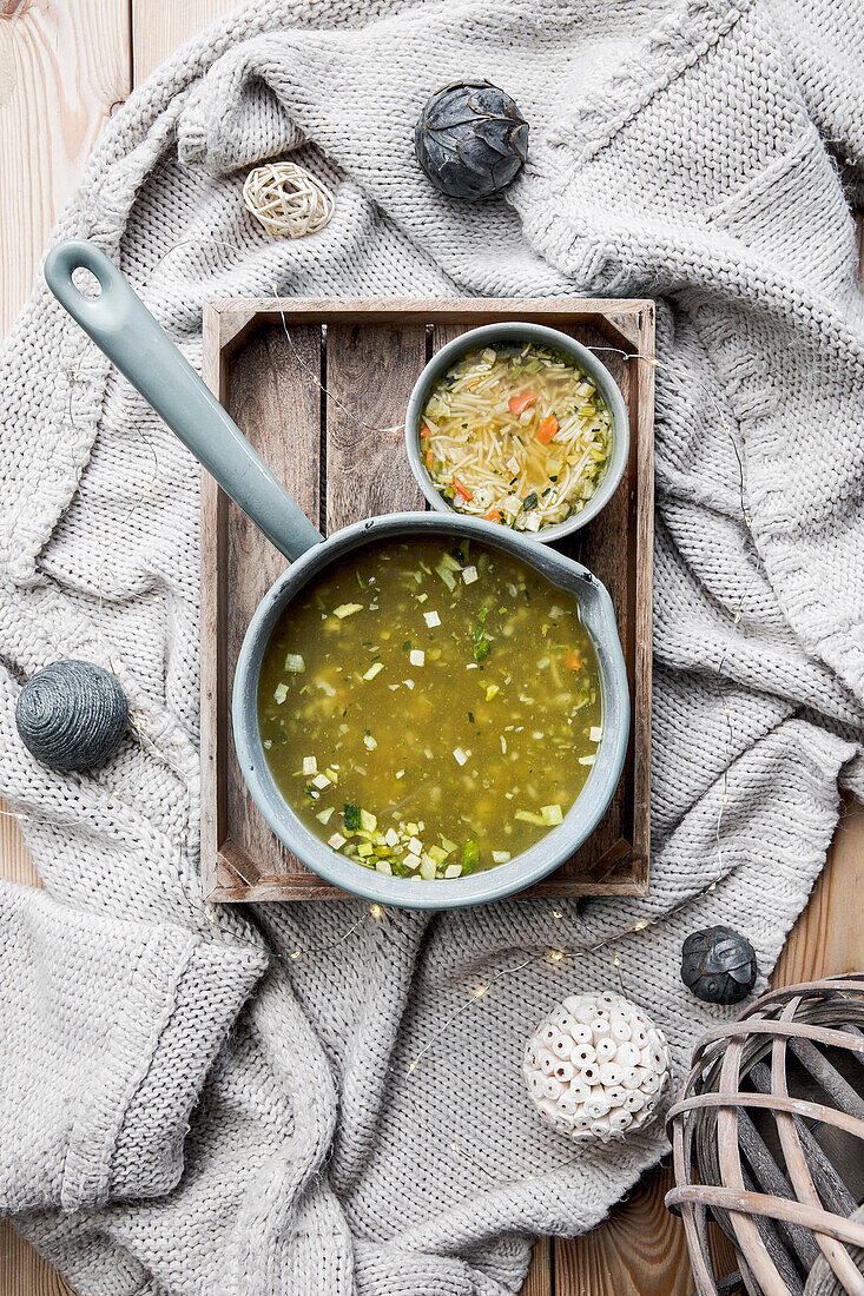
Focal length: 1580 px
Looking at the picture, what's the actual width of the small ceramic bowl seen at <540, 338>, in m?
0.111 m
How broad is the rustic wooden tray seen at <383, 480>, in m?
0.240 m
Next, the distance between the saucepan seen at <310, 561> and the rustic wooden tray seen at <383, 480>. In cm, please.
12.0 cm
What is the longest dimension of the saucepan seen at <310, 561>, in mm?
369 mm
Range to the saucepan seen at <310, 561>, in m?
0.730 m
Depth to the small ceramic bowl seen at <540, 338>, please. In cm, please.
78.8 cm
